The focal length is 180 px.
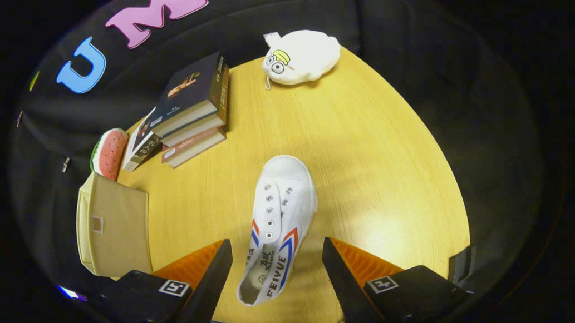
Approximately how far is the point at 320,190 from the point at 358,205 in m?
0.06

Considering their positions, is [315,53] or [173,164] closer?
[315,53]

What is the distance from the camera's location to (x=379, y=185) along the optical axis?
253 millimetres

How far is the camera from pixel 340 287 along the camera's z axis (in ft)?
0.29

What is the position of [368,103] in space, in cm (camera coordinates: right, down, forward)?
(16.3, -13.5, 32.3)

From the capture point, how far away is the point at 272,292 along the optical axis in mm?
169

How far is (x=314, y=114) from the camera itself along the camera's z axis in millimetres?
350

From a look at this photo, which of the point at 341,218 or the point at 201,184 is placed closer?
the point at 341,218

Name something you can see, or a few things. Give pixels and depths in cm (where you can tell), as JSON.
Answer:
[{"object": "white plush toy", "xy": [301, 56], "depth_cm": 33.0}, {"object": "wooden table", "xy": [373, 148], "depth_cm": 28.2}, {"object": "watermelon-slice toy", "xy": [108, 153]}, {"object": "white canvas shoe", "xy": [281, 214], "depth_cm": 21.9}, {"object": "beige fabric storage box", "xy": [114, 231]}]

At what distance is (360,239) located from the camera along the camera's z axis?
225mm

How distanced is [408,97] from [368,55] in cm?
30.8

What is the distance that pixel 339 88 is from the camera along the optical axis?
36.2 cm

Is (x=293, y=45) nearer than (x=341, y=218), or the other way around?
(x=341, y=218)

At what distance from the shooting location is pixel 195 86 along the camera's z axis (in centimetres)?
32.6

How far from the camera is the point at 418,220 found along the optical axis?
208 mm

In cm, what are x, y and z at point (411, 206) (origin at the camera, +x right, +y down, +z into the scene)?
(18.8, 7.4, 22.2)

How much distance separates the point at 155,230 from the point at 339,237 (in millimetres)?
415

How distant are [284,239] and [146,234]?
1.244 ft
